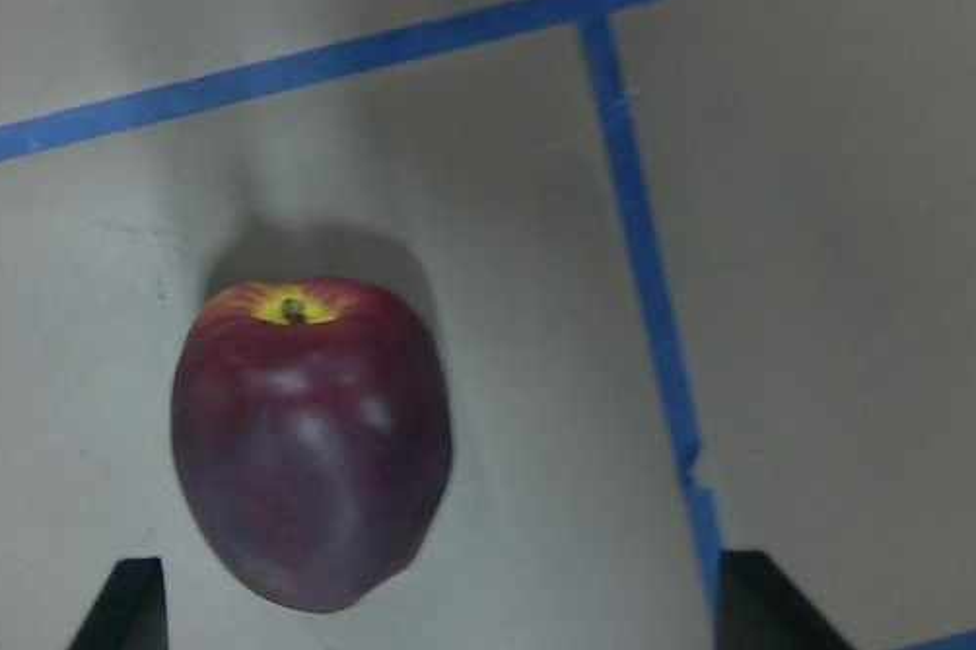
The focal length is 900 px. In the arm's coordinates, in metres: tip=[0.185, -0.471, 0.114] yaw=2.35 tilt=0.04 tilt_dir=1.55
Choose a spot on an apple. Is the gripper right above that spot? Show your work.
Apple: pixel (312, 444)
Spot straight below the gripper: (407, 434)
Offset right in the picture ≈ -0.025 m
Offset up in the picture ≈ -0.001 m
Picture right, in the arm's axes = (cos(yaw), sin(yaw)) = (cos(2.35), sin(2.35)) = (-0.703, 0.711)
Picture up, in the arm's axes = (-sin(yaw), cos(yaw)) = (-0.711, -0.703)
Move = offset right × picture right + offset up × picture up = -0.025 × (-0.703, 0.711) + (-0.001) × (-0.711, -0.703) = (0.018, -0.017) m
Goal = tip + move = (0.185, -0.471) + (0.018, -0.017) = (0.203, -0.488) m
Length of the move = √(0.018² + (-0.017)²) = 0.025 m
Lined up (within 0.02 m)? 0.025 ≥ 0.02, so no
